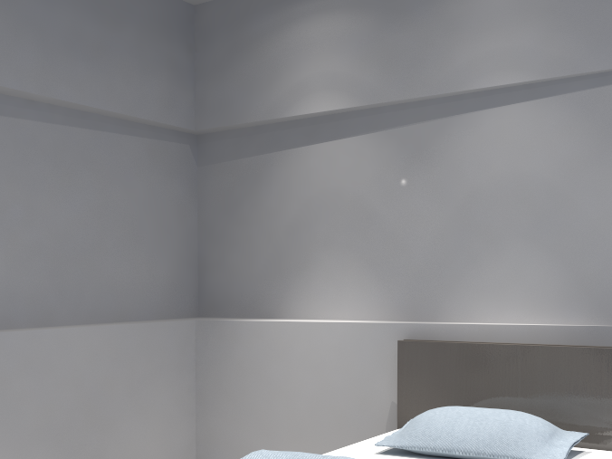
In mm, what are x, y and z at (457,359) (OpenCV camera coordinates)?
(681, 585, 3611)

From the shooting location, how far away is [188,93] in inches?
185

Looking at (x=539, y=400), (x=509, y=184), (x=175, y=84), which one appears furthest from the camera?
(x=175, y=84)

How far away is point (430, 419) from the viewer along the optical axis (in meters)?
3.17

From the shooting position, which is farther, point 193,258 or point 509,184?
point 193,258

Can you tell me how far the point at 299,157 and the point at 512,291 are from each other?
1.40 m

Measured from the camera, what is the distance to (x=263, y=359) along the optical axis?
4212mm

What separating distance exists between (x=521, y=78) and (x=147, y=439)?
2563mm

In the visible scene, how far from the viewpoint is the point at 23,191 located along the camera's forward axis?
12.5ft

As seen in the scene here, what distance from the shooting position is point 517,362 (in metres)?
3.46

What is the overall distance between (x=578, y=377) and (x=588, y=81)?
4.22 feet

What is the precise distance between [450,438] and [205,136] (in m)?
2.51

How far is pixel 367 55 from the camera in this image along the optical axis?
4.12 m

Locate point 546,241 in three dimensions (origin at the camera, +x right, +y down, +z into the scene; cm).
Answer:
(108, 5, 364)

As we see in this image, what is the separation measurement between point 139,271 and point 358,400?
4.60ft

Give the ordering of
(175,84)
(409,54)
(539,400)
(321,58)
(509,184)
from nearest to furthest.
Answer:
(539,400), (509,184), (409,54), (321,58), (175,84)

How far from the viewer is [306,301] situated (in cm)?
435

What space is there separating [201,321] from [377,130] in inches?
55.5

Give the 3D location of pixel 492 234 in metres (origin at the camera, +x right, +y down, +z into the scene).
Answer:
(0.87, 0.02, 3.78)

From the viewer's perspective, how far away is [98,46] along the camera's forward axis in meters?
4.10

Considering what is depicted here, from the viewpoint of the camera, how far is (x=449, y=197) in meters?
3.91

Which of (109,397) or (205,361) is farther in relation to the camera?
(205,361)

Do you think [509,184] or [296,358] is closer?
[509,184]
